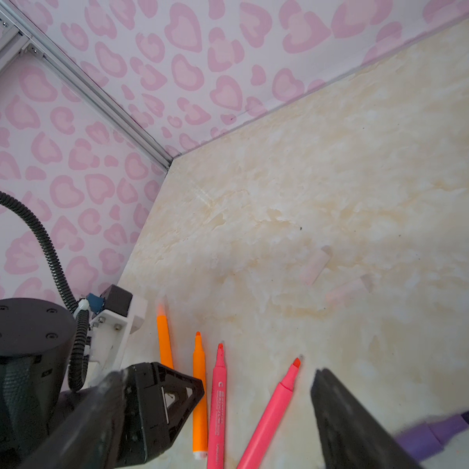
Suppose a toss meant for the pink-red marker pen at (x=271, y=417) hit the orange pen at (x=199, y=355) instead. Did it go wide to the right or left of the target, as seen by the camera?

left

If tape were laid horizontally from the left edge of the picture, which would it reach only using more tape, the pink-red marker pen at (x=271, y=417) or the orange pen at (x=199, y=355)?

the pink-red marker pen

